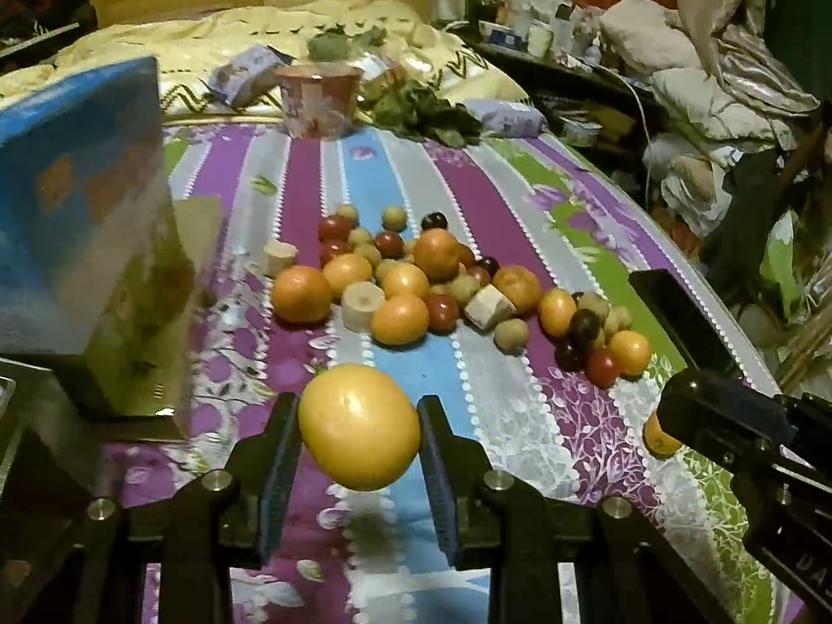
I'd like to know the width of the large yellow-orange fruit located at column 359, row 423. Roughly is fine. Spell it out.
three centimetres

Quick one: the yellow blanket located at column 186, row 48 or the bedspread located at column 359, row 617, which is farther out from the camera?
the yellow blanket

What's the range from the camera to the large yellow-orange fruit located at column 359, row 423? Roughly is fine. Spell it out.
ten centimetres

From where this photo was taken, how far away is the blue box located at column 41, row 221? Roughly is fine. Spell it out.
eleven centimetres

